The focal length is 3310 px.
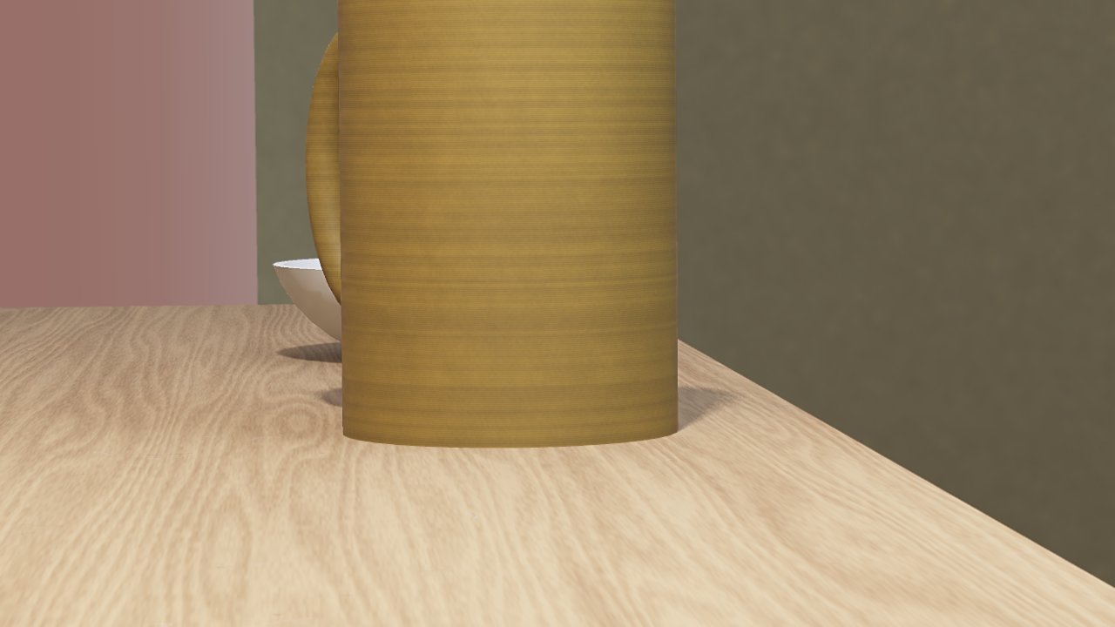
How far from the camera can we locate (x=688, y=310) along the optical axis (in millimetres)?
5218

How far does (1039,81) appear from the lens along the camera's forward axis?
459.7cm

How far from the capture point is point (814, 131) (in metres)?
4.967

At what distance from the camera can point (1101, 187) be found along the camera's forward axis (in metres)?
4.514

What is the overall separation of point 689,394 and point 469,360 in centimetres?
14.2

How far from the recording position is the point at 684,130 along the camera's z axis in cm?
520.7

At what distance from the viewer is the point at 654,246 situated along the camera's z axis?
2.380 feet

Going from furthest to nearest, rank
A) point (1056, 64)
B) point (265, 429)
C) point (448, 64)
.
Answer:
point (1056, 64), point (265, 429), point (448, 64)

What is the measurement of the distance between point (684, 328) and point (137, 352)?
166.52 inches

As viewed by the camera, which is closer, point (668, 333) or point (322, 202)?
point (668, 333)

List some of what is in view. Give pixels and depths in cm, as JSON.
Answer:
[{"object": "mug", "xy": [500, 219], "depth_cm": 70.7}]

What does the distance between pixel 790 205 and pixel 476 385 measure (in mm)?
4327

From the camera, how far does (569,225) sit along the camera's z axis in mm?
710

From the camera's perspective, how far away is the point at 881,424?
16.006ft

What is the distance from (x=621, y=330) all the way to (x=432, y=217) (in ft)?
0.157

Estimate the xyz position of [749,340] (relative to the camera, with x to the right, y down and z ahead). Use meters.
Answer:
(0.296, 0.042, 5.105)

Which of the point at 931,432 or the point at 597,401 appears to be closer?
the point at 597,401

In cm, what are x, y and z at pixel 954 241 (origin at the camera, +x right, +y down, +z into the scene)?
(56.8, -10.3, 474.3)
